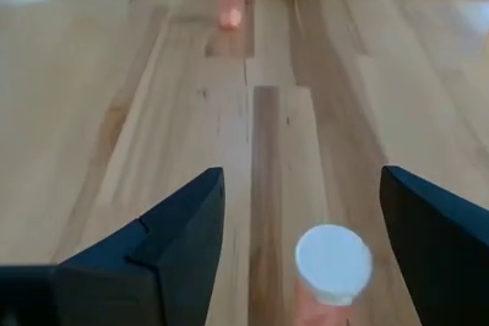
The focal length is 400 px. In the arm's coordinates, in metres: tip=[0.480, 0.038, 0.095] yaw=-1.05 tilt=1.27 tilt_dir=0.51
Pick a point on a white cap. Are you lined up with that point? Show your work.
White cap: at (332, 253)
Where the gripper would land if lowered straight down: (299, 261)
Error right in the image: about 0.011 m
Error up in the image: about 0.003 m
Image right, in the arm's axes = (cos(yaw), sin(yaw)) = (cos(-1.05), sin(-1.05)) = (0.498, -0.867)
Image up, in the arm's axes = (-sin(yaw), cos(yaw)) = (0.867, 0.498)
Move = error right * image right + error up * image up = 0.011 * (0.498, -0.867) + 0.003 * (0.867, 0.498) = (0.008, -0.008) m
New position = tip + move = (0.480, 0.038) + (0.008, -0.008) = (0.488, 0.030) m
Distance to move = sqrt(0.008^2 + (-0.008)^2) = 0.011 m
Lined up (within 0.02 m)? 0.011 < 0.02, so yes
